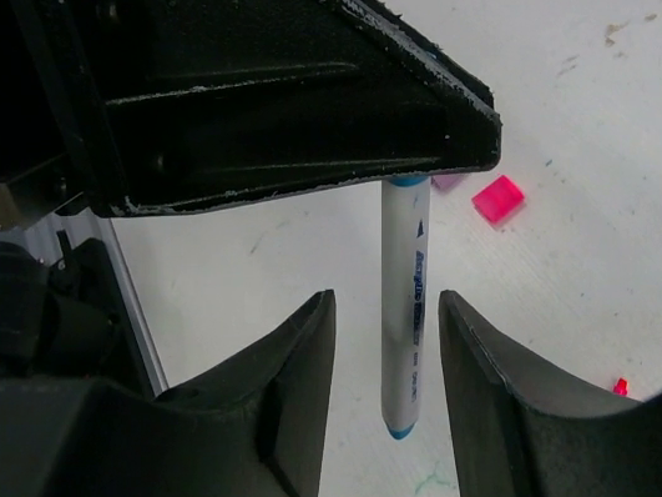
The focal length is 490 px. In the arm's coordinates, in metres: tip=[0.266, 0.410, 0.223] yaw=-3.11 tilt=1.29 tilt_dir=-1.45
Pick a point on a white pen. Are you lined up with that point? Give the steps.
White pen: at (407, 195)
Going straight down, the gripper lands at: (476, 364)
Gap right in the picture: about 0.018 m (measured in the arm's xy plane; from this camera angle, the point appears left of the landing spot)
Gap up in the picture: about 0.007 m
Picture right, in the arm's axes = (cos(yaw), sin(yaw)) = (cos(-3.11), sin(-3.11)) = (-1.000, -0.032)
Picture up, in the arm's axes = (-sin(yaw), cos(yaw)) = (0.032, -1.000)
Move = gap right * picture right + gap up * picture up = 0.018 * (-1.000, -0.032) + 0.007 * (0.032, -1.000) = (-0.018, -0.008) m
Goal = tip + move = (0.266, 0.410) + (-0.018, -0.008) = (0.248, 0.402) m
Length of the move = sqrt((-0.018)^2 + (-0.008)^2) = 0.01970 m
Lined up (within 0.02 m)? 0.01970 < 0.02, so yes
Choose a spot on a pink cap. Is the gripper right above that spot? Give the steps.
Pink cap: at (498, 201)
Going straight down, the gripper lands at: (476, 364)
Gap right in the picture: about 0.025 m
Gap up in the picture: about 0.113 m
Picture right, in the arm's axes = (cos(yaw), sin(yaw)) = (cos(-3.11), sin(-3.11)) = (-1.000, -0.032)
Picture up, in the arm's axes = (-sin(yaw), cos(yaw)) = (0.032, -1.000)
Move = gap right * picture right + gap up * picture up = 0.025 * (-1.000, -0.032) + 0.113 * (0.032, -1.000) = (-0.021, -0.114) m
Goal = tip + move = (0.266, 0.410) + (-0.021, -0.114) = (0.245, 0.296) m
Length of the move = sqrt((-0.021)^2 + (-0.114)^2) = 0.116 m
Lined up (within 0.02 m)? 0.116 >= 0.02, so no
